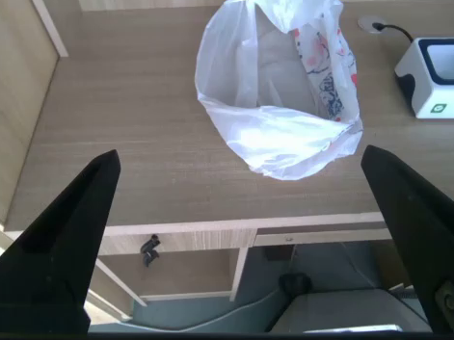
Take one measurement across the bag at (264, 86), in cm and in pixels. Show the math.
Physical span ≈ 22.3 cm
Opposite edges: (198, 94), (356, 77)
Span in pixels = sqrt((356 - 198)^2 + (94 - 77)^2) = 159 px
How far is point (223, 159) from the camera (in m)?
0.438
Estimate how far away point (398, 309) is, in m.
0.964
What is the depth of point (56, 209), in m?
0.092
